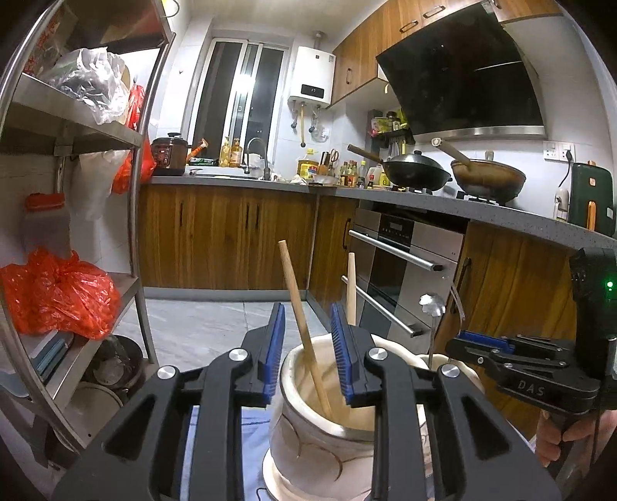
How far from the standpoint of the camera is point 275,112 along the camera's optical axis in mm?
1834

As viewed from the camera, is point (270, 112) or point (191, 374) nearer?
point (191, 374)

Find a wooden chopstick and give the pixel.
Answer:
(303, 327)

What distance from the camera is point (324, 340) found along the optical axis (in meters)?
0.14

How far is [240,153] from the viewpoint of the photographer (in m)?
1.78

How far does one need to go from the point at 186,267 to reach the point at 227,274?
0.883 feet

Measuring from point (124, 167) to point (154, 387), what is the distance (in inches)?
47.59

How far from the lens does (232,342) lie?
1099mm

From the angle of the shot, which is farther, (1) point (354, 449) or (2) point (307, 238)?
(2) point (307, 238)

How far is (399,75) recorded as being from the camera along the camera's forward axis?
1.00 metres

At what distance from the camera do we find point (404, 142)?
1373 mm

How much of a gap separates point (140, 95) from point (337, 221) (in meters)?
1.28

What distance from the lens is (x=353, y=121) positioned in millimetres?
1694

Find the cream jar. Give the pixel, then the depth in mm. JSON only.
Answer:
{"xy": [309, 436], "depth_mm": 83}

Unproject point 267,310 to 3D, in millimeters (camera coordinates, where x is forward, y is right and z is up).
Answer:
(1462, -246, -364)

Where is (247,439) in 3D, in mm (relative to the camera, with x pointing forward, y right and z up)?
(175, -57, -182)

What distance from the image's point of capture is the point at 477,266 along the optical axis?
46.5cm

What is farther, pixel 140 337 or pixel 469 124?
pixel 140 337

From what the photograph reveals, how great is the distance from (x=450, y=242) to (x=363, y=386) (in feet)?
2.01
